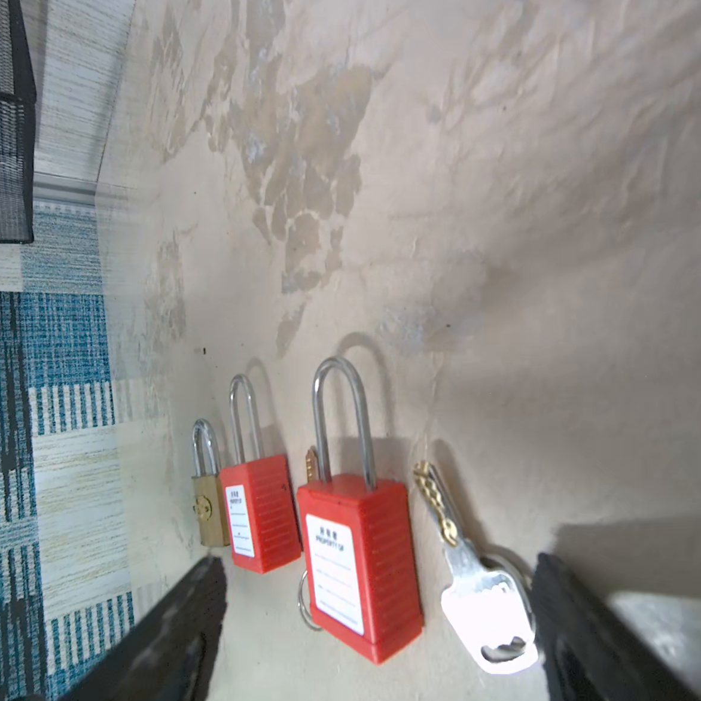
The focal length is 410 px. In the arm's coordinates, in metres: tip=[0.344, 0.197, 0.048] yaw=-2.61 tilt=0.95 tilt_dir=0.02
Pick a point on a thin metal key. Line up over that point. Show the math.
Thin metal key: at (487, 609)
Where the gripper would land: (463, 538)
Error right in the image: about 0.008 m
Error up in the image: about -0.016 m
Image right, in the arm's axes = (cos(yaw), sin(yaw)) = (cos(-2.61), sin(-2.61)) = (-0.862, -0.507)
Image up, in the arm's axes = (-sin(yaw), cos(yaw)) = (0.507, -0.862)
Move = error right * image right + error up * image up = 0.008 * (-0.862, -0.507) + (-0.016) * (0.507, -0.862) = (-0.015, 0.010) m
Target = tip + move = (0.344, 0.197) + (-0.015, 0.010) = (0.329, 0.207) m
Distance to move = sqrt((-0.015)^2 + 0.010^2) = 0.018 m
Lined up to begin with (within 0.02 m)? 0.018 < 0.02, so yes
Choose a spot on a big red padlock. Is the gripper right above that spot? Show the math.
Big red padlock: at (356, 509)
Where the gripper would land: (463, 538)
Error right in the image: about -0.025 m
Error up in the image: about 0.005 m
Image right, in the arm's axes = (cos(yaw), sin(yaw)) = (cos(-2.61), sin(-2.61)) = (-0.862, -0.507)
Image up, in the arm's axes = (-sin(yaw), cos(yaw)) = (0.507, -0.862)
Move = error right * image right + error up * image up = -0.025 * (-0.862, -0.507) + 0.005 * (0.507, -0.862) = (0.024, 0.008) m
Target = tip + move = (0.344, 0.197) + (0.024, 0.008) = (0.368, 0.205) m
Distance to move = sqrt(0.024^2 + 0.008^2) = 0.025 m
Lined up (within 0.02 m)? 0.025 >= 0.02, so no
